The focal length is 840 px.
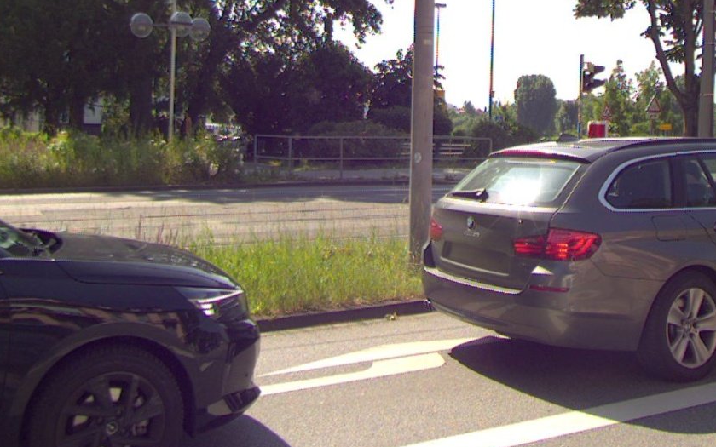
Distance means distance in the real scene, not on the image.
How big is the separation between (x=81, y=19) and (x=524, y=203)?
22.5 m

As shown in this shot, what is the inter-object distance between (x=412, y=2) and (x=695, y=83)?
2270 cm

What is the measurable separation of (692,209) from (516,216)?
3.82ft

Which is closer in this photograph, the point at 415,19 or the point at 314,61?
the point at 415,19

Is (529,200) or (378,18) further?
(378,18)

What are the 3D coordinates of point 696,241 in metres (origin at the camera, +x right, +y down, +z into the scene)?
(2.13, 0.11, 5.24)

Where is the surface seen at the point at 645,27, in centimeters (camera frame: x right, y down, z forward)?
(1167, -762, 3296)

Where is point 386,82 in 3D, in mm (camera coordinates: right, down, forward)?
(1425, -6779, 41276)

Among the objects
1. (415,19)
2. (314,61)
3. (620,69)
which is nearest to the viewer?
(415,19)

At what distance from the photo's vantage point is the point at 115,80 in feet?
83.9

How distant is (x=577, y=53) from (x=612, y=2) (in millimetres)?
14062

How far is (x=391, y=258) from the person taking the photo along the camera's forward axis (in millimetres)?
8119

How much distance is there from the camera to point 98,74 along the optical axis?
24394 millimetres

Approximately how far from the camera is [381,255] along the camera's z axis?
27.0 feet

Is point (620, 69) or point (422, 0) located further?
point (620, 69)

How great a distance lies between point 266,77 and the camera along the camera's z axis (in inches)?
1594

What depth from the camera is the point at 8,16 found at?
23.6 m

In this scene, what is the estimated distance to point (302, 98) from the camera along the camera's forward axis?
3231 cm

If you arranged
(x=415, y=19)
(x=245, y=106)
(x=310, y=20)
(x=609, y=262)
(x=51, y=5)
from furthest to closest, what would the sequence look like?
(x=310, y=20) → (x=245, y=106) → (x=51, y=5) → (x=415, y=19) → (x=609, y=262)

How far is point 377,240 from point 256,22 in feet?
119

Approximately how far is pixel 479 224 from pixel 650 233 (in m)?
1.05

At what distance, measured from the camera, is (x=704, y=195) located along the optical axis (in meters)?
6.24

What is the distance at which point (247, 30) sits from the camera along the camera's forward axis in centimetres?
4313
